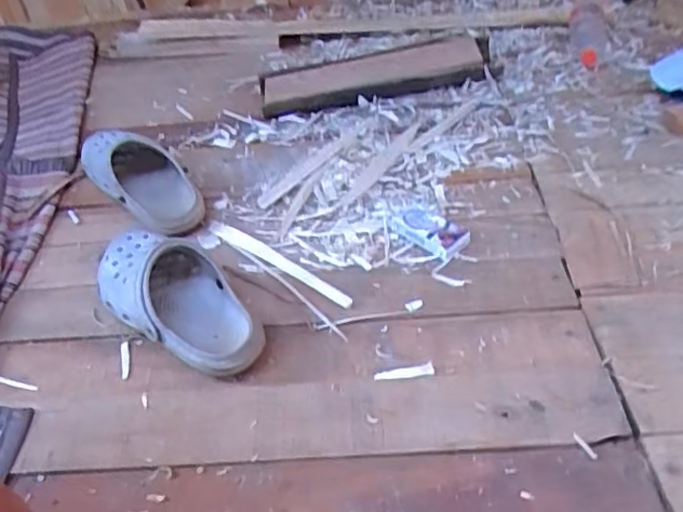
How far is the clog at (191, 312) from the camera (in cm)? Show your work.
Edges: (105, 249), (263, 349)
Real size ≈ 21.7 cm
Size in the image = √((263 − 105)² + (349 − 249)²) = 187 px
Focal length ≈ 630 px
Depth = focal length × real size / size in the image = 630 × 21.7 / 187 = 73.1 cm
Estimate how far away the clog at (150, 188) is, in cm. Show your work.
Edges: (91, 134), (200, 224)
Real size ≈ 20.7 cm
Size in the image = √((200 − 91)² + (224 − 134)²) = 141 px
Depth = focal length × real size / size in the image = 630 × 20.7 / 141 = 92.5 cm
